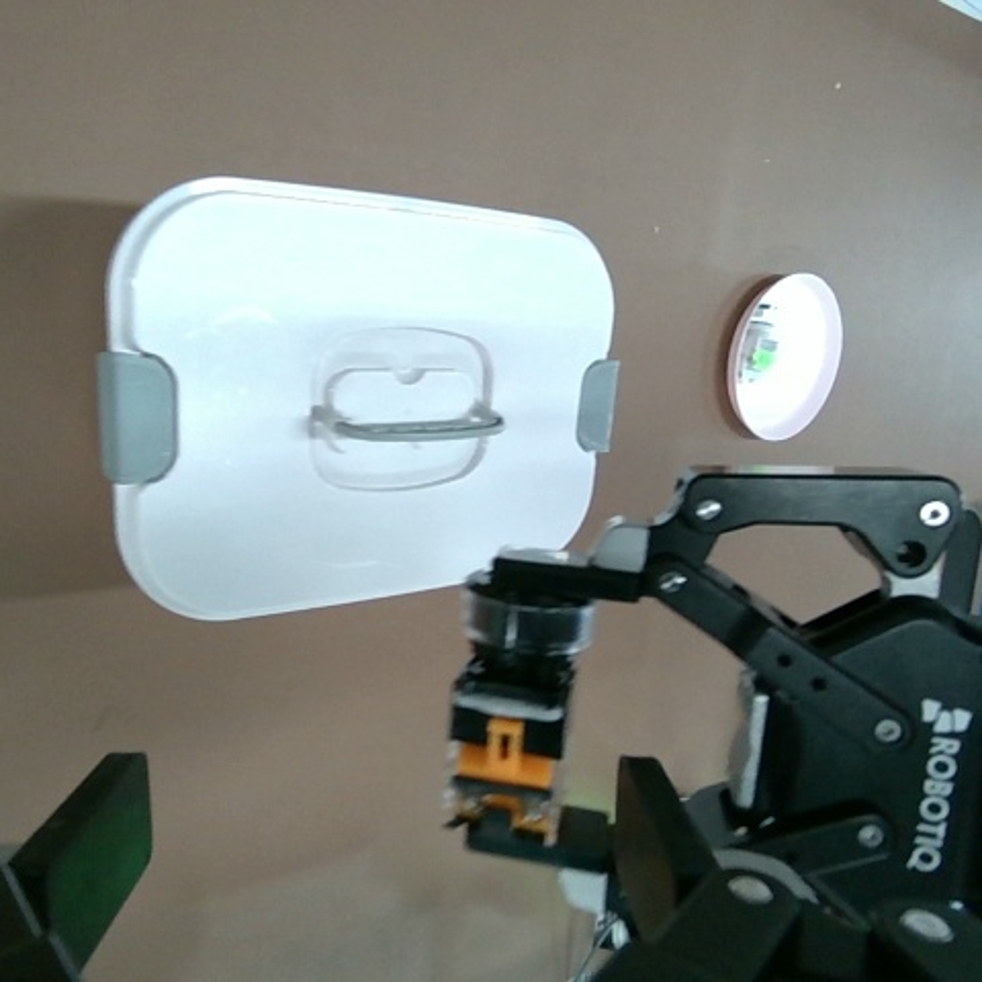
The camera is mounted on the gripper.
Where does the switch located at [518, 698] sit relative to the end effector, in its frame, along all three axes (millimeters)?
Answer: 33 right, 7 up, 42 forward
